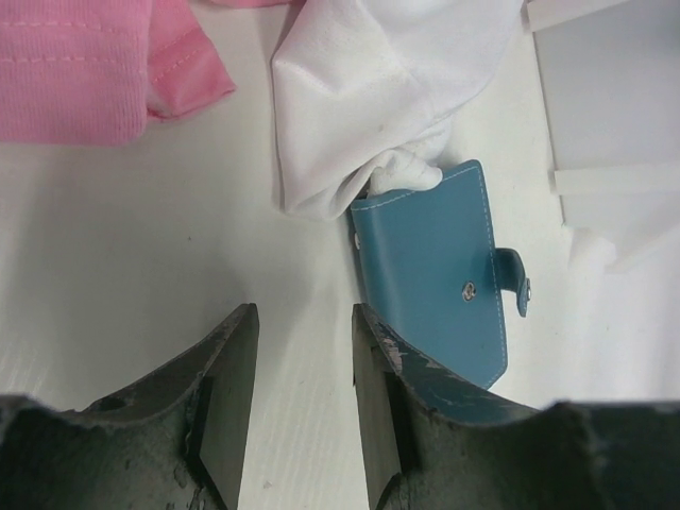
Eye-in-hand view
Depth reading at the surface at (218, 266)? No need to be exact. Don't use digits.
six inches
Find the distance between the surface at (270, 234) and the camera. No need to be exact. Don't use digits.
six inches
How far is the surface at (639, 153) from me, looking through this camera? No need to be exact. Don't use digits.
nine inches
